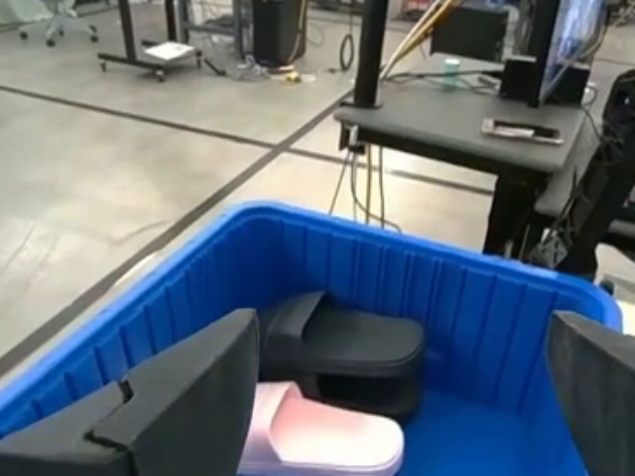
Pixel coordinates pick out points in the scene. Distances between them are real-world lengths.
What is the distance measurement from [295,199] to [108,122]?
4.919 feet

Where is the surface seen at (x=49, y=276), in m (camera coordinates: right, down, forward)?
(-1.050, 0.149, 2.268)

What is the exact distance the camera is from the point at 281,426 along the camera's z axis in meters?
0.597

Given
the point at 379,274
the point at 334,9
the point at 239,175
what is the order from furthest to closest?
the point at 334,9 → the point at 239,175 → the point at 379,274

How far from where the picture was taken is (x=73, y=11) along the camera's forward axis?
5.072m

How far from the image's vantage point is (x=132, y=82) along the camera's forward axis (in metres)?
4.189

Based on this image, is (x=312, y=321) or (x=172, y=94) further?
(x=172, y=94)

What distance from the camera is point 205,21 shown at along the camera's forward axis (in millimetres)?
4778

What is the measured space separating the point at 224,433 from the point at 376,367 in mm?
524

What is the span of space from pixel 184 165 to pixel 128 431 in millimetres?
3138

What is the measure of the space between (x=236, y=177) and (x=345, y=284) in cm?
240.2

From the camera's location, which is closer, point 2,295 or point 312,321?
point 312,321

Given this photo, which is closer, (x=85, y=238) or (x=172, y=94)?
(x=85, y=238)

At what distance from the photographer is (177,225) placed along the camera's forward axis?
2590mm

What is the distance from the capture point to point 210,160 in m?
3.164

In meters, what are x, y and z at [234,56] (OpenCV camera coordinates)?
(-0.668, -1.479, 4.602)

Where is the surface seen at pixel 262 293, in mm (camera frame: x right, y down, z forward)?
(-67, 68, 698)

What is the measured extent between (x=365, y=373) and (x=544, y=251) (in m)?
0.294

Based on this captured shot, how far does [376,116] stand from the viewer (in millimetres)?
1097

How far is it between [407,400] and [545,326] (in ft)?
0.569

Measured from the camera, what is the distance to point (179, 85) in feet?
13.652

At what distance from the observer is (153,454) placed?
64mm

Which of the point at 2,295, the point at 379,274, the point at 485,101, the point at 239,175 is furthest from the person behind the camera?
the point at 239,175
